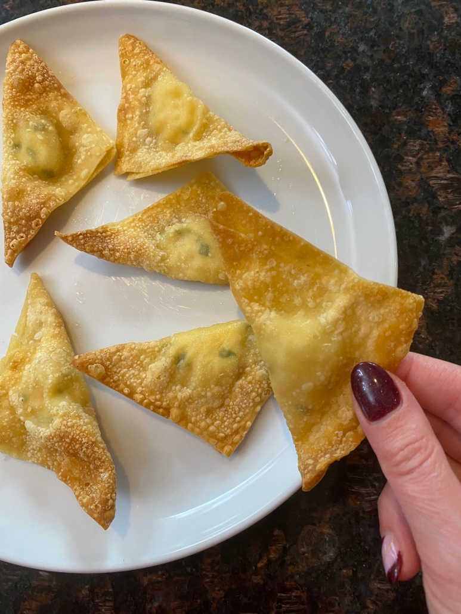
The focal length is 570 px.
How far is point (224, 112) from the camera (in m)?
0.216
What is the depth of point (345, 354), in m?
0.164
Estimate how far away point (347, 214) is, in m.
0.208
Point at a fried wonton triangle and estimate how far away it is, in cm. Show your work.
Pixel: (309, 328)
Endpoints: (228, 192), (359, 441)
Span in the image = √((359 − 228)² + (441 − 192)²) = 281 px
True span ≈ 8.2 cm
Depth = focal length × true span ÷ span in the image = 570 × 8.2 ÷ 281 = 16.6 cm
